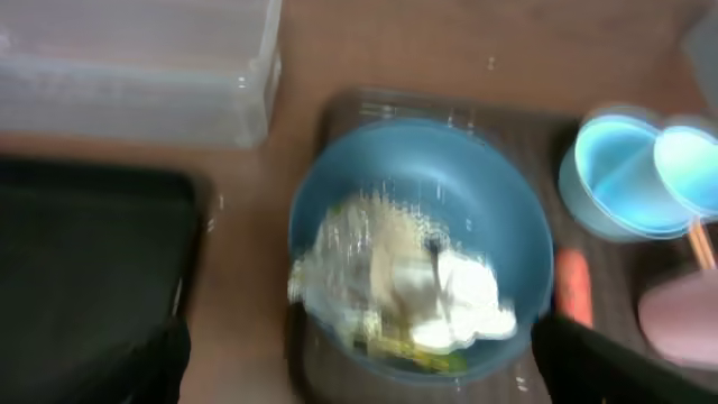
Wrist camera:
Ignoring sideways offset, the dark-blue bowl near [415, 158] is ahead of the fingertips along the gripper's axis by 24.9 cm.
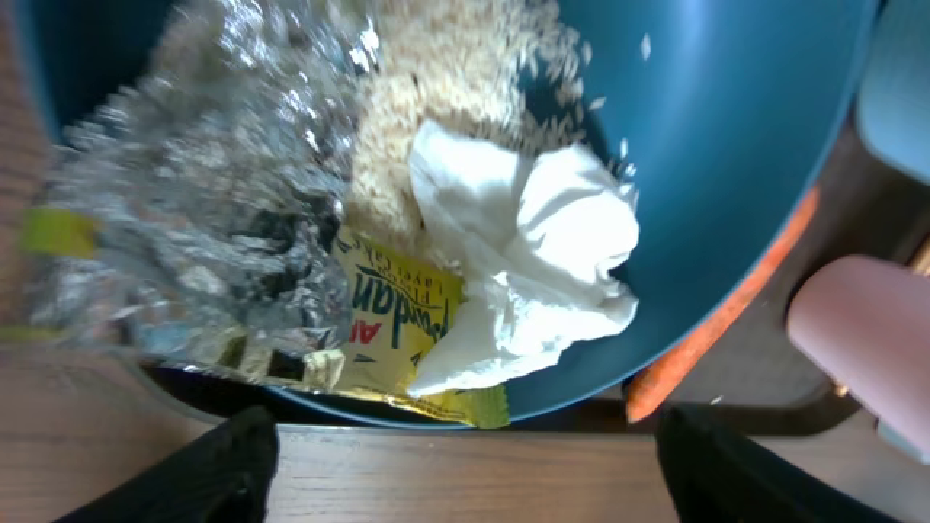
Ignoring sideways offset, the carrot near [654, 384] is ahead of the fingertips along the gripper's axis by 10.7 cm.
